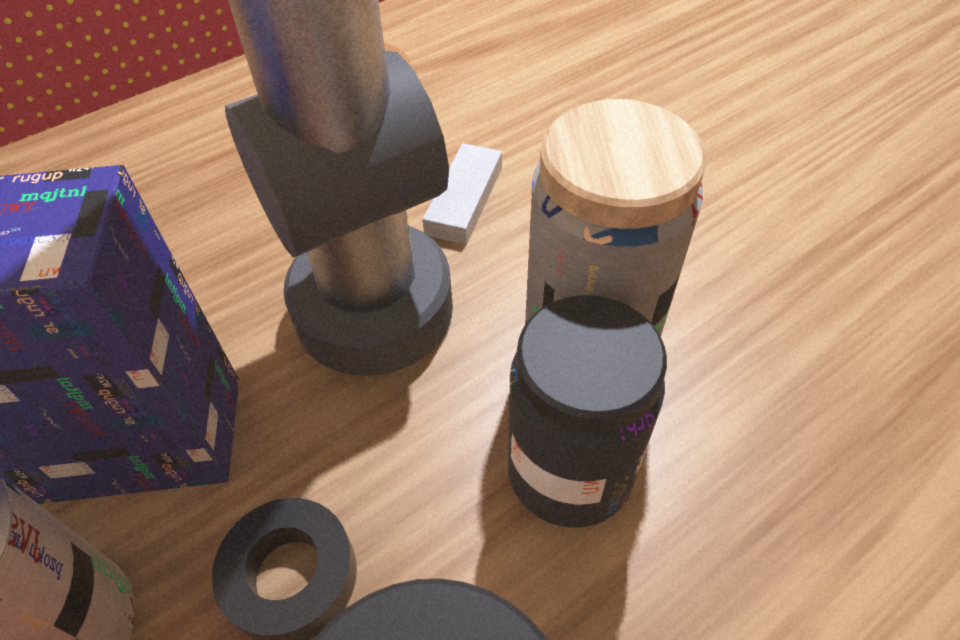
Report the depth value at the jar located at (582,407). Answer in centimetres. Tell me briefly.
The jar located at (582,407) sits about 25.6 centimeters away.
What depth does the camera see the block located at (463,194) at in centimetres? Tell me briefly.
It's roughly 45.8 centimeters from the lens.
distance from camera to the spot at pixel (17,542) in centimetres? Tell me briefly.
23.7 centimeters or so.
